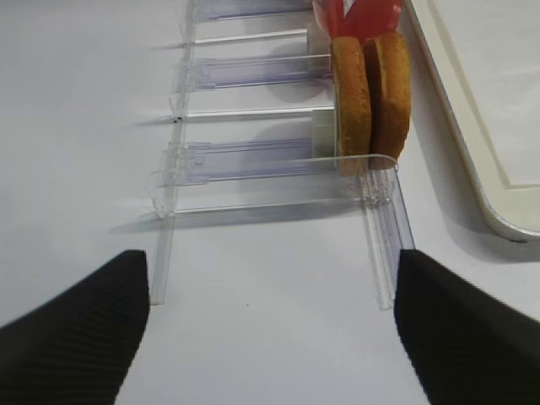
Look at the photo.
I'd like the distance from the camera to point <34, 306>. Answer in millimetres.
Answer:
291 mm
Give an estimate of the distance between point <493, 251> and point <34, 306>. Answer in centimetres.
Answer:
32.2 cm
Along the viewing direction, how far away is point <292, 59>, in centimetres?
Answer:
41.7 cm
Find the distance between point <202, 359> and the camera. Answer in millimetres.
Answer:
263 mm
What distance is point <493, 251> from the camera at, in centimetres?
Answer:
29.0 cm
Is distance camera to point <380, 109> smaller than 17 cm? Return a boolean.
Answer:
False
